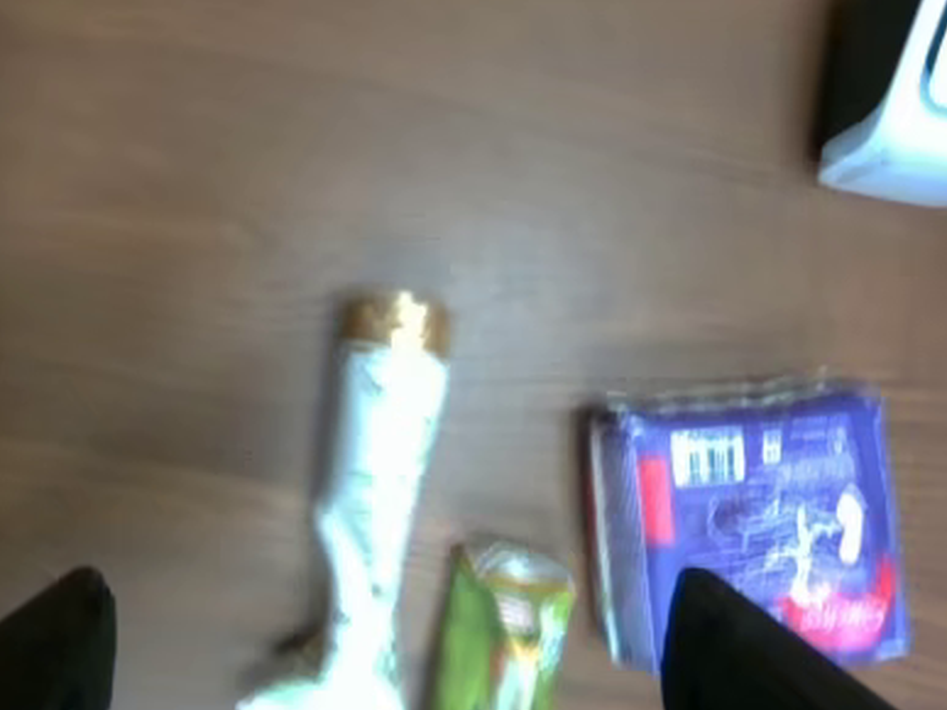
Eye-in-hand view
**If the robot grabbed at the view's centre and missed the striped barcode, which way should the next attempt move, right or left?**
right

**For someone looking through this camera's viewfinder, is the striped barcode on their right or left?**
right

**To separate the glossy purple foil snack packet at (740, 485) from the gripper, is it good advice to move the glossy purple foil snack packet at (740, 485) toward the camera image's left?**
no

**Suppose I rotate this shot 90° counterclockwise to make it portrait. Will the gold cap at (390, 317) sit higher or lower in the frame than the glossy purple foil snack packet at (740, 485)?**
lower

